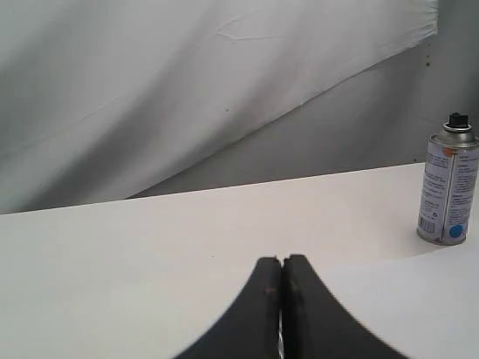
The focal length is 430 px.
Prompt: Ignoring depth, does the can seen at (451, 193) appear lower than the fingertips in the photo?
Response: no

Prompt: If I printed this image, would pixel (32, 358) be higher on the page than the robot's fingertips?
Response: no

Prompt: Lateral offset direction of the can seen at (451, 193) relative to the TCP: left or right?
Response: right

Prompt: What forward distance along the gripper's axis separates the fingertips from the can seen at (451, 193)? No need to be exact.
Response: 37 cm

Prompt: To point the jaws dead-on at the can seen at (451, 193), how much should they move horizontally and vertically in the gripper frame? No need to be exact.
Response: 20 cm to the right / 11 cm down

